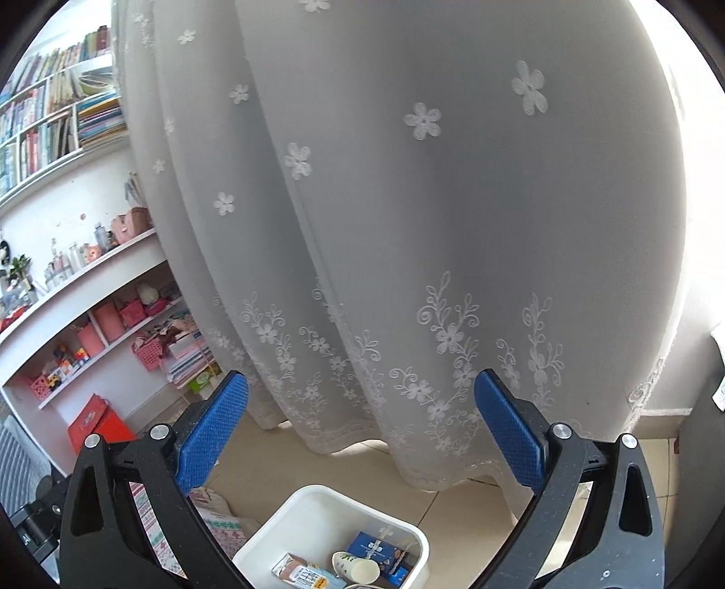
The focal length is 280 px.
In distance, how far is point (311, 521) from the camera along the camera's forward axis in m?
0.343

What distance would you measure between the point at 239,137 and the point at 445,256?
1.176 feet

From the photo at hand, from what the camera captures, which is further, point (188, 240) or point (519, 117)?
point (188, 240)

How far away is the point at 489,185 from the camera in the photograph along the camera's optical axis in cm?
22.0

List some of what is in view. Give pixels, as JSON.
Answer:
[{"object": "carton", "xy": [300, 573]}]

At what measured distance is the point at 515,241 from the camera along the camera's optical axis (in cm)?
21.9

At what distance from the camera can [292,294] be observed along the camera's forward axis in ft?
1.591

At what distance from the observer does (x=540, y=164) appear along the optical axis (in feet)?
0.516

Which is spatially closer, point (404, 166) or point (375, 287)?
point (404, 166)

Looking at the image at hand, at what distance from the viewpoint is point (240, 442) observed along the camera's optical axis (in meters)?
0.800

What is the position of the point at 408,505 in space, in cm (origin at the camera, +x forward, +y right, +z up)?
(49.8, 10.1, -47.4)

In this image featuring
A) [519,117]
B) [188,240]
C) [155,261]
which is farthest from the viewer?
[155,261]

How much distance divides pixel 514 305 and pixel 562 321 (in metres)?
0.071

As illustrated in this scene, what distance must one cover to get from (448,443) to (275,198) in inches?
19.15

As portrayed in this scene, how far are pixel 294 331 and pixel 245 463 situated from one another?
21.86 inches

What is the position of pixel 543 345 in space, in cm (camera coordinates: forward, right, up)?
(21.9, 16.8, -4.6)

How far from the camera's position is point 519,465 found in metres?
0.065

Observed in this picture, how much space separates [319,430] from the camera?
2.015 ft
